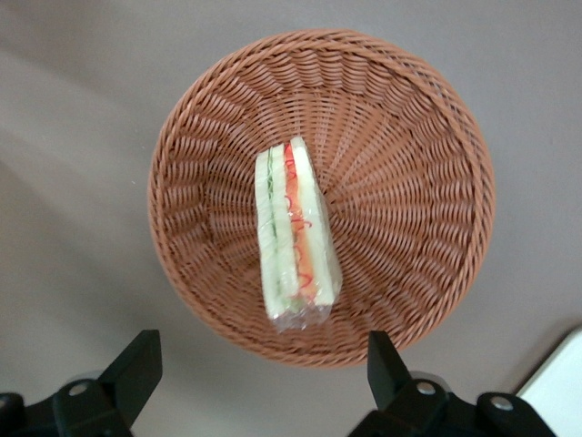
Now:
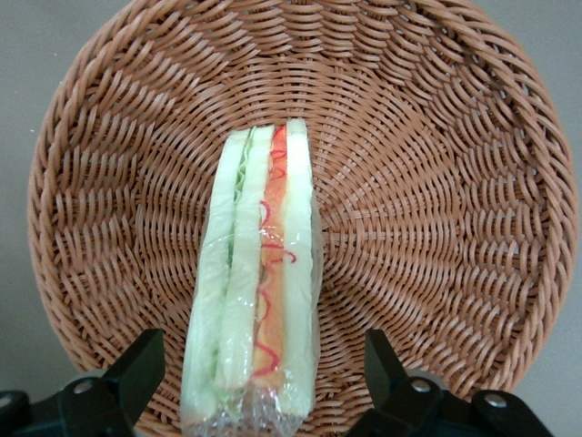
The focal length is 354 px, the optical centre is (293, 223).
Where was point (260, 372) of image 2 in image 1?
[303, 286]
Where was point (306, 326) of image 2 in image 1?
[323, 258]
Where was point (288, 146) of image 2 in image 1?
[294, 156]
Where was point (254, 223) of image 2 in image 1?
[284, 209]
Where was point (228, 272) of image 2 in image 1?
[275, 240]
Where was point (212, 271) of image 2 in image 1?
[267, 242]
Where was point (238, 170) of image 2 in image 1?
[268, 179]
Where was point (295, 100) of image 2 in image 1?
[292, 122]
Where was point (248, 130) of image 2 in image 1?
[267, 151]
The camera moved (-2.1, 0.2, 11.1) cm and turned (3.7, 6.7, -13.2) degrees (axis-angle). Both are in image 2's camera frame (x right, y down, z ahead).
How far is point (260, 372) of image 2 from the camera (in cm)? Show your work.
Same point in image 1: (303, 286)
Lens distortion: small
Without the rotation = (303, 286) rotated by (-3.7, -6.7, 13.2) degrees = (244, 306)
Shift in y = 306 - 372 = -66 px
Pixels from centre = 306 - 223 = 83 px
Depth = (focal length × move down - pixels from centre × move ahead) / shift = (354 × 0.2 - 83 × 11.1) / (-66) = (70.8 - 921.3) / (-66) = -850.5 / (-66) = 12.9 cm
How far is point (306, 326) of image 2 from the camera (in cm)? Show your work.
Same point in image 1: (323, 258)
Lens distortion: small
Without the rotation = (323, 258) rotated by (-3.7, -6.7, 13.2) degrees = (270, 282)
Shift in y = 282 - 326 = -44 px
Pixels from centre = 282 - 223 = 59 px
Depth = (focal length × move down - pixels from centre × move ahead) / shift = (354 × 0.2 - 59 × 11.1) / (-44) = (70.8 - 654.9) / (-44) = -584.1 / (-44) = 13.3 cm
